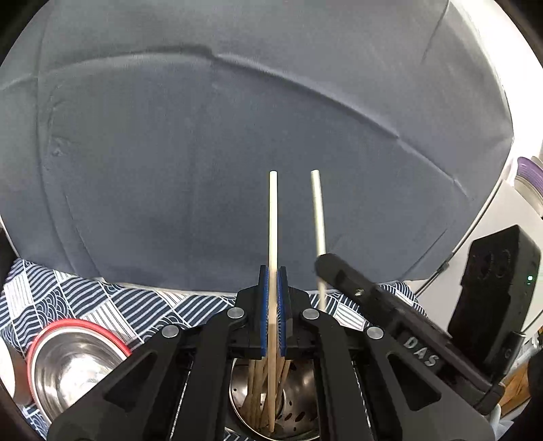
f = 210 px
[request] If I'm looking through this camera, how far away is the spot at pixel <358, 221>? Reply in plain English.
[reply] From the lens, the spot at pixel <358, 221> is about 27.6 centimeters away.
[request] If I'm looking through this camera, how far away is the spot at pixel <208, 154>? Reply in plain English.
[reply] From the lens, the spot at pixel <208, 154> is about 17.1 centimeters away.
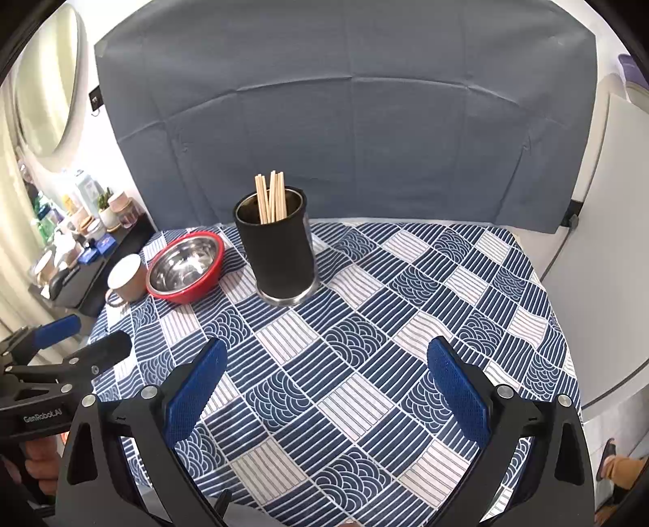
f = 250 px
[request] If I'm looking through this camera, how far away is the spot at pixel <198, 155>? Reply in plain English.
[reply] From the lens, the spot at pixel <198, 155> is about 45.5 centimeters away.
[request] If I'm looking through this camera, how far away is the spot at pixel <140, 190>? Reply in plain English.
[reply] From the lens, the spot at pixel <140, 190> is about 52.8 centimeters away.
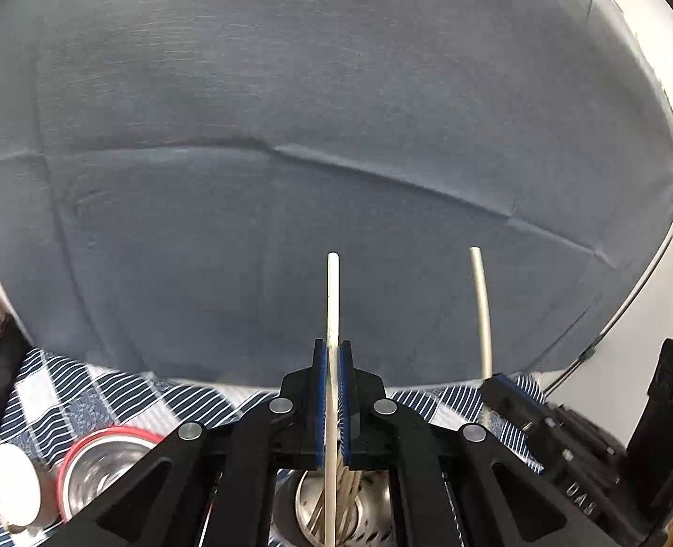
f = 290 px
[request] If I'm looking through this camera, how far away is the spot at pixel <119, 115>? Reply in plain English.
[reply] From the lens, the spot at pixel <119, 115> is about 12.9 centimeters away.
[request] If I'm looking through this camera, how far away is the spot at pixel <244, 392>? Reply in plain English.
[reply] From the lens, the spot at pixel <244, 392> is about 35.4 centimeters away.
